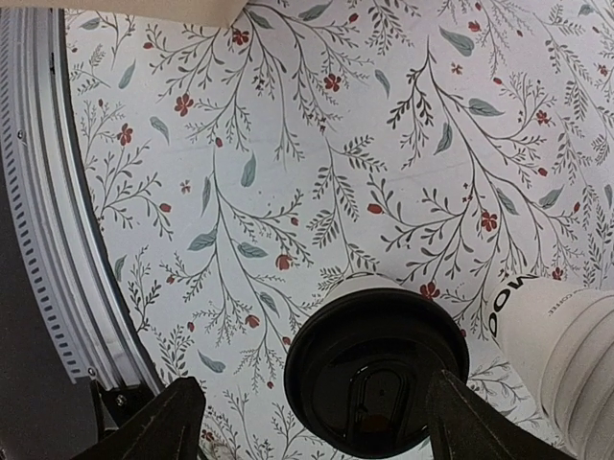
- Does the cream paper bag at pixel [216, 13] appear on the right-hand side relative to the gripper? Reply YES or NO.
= NO.
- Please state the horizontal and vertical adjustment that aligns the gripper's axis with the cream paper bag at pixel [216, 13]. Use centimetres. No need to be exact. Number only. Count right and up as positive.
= -7, 15
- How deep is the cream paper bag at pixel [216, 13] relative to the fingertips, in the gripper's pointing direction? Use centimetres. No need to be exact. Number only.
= 20
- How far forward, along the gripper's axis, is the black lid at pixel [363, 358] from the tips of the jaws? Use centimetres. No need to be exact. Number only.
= 3
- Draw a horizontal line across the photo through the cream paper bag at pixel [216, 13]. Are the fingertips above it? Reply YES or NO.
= NO.
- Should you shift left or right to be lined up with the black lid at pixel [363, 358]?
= right
